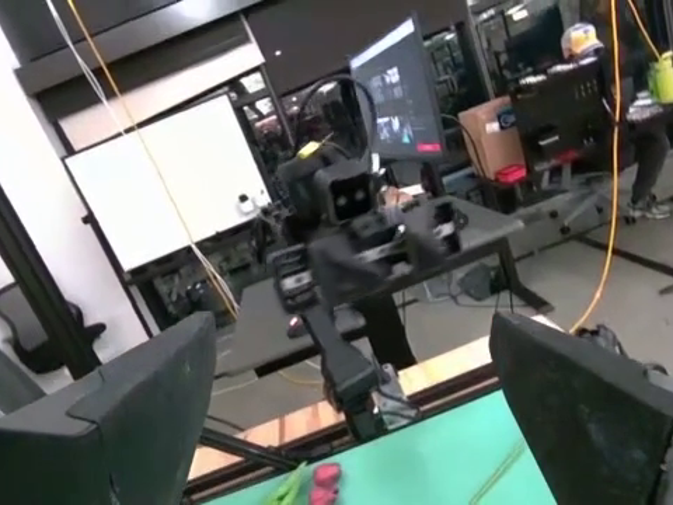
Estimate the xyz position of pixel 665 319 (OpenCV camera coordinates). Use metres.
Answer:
(1.490, 0.303, 2.099)

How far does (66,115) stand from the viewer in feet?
11.060

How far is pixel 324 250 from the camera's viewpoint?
1.226 ft

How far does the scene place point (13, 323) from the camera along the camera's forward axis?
10.531 feet

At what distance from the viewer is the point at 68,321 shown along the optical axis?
2.152ft

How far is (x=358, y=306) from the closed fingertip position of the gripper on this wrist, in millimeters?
997

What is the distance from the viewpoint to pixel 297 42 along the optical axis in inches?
134.72

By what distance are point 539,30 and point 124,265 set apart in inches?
140.88

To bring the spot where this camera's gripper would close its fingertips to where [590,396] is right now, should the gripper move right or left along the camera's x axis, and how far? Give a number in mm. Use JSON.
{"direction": "right", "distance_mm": 35}

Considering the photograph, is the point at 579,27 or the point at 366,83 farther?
the point at 579,27

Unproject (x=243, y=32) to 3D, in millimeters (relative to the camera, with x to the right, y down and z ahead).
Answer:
(-705, -1656, 3389)

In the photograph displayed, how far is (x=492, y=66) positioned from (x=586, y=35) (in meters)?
1.005

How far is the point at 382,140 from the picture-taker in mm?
1360

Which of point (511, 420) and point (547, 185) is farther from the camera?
point (547, 185)

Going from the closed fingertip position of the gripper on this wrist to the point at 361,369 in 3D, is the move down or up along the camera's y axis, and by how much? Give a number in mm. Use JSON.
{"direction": "down", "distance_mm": 172}

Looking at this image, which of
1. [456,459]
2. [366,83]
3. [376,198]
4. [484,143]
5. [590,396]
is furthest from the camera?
[484,143]

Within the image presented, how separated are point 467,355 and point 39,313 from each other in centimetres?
74.0

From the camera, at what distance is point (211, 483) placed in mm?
795

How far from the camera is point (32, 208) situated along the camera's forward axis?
128.94 inches

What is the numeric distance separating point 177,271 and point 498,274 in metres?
2.404

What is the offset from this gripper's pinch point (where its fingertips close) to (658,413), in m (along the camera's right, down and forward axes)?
(0.037, 0.004, -0.047)

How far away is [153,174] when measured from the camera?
3094mm

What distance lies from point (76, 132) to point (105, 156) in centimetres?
61.8

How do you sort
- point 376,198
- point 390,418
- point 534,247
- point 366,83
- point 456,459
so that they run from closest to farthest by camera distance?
point 376,198
point 456,459
point 390,418
point 366,83
point 534,247

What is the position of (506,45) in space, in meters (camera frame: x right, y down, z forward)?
(1.296, -1.577, 3.492)

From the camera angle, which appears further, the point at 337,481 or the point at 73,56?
the point at 73,56

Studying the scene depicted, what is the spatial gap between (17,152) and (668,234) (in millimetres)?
4372
